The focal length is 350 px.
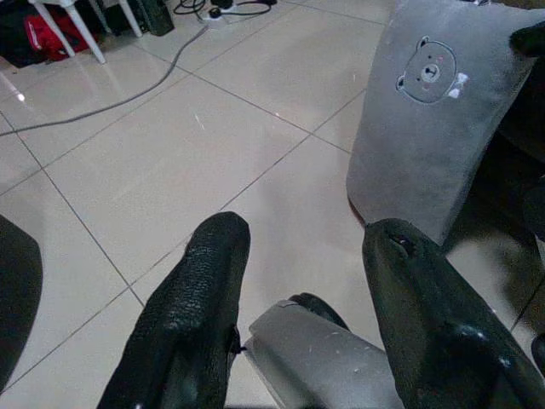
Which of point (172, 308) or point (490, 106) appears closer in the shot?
point (172, 308)

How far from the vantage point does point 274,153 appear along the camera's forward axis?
0.902 metres

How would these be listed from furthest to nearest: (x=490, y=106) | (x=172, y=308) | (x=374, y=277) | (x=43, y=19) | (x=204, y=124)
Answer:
(x=43, y=19)
(x=204, y=124)
(x=490, y=106)
(x=374, y=277)
(x=172, y=308)

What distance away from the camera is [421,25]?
475 mm

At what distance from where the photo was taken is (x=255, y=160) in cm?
89.9

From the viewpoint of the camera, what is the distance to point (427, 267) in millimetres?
70

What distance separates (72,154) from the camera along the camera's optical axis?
1.048 m

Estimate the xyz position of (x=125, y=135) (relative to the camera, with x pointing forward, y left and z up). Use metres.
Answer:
(1.055, 0.458, 0.207)

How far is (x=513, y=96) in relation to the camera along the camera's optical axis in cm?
40.2

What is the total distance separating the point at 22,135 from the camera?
1.161m

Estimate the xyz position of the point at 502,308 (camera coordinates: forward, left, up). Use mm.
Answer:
(583, -380, -176)

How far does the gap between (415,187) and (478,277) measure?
23.6cm

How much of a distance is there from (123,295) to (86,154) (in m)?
0.516

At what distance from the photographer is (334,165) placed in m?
0.844

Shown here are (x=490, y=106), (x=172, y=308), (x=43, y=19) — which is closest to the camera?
(x=172, y=308)

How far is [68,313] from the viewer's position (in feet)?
2.407

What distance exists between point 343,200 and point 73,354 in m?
0.632

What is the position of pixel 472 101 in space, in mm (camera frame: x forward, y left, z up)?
(414, -233, 122)

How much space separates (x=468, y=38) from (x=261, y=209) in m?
0.514

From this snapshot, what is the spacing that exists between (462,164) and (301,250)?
0.359m

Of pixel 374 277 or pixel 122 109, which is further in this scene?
pixel 122 109

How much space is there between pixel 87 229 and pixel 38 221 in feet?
0.519
